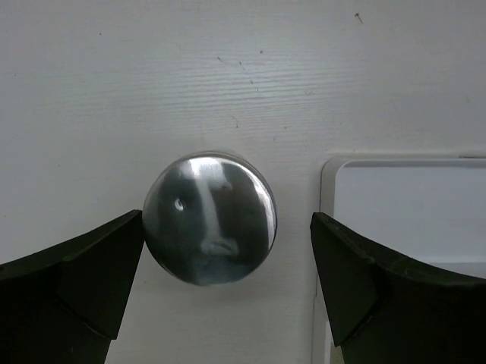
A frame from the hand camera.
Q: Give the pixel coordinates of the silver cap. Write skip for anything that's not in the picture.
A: [209, 218]
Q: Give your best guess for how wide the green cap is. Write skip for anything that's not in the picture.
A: skip
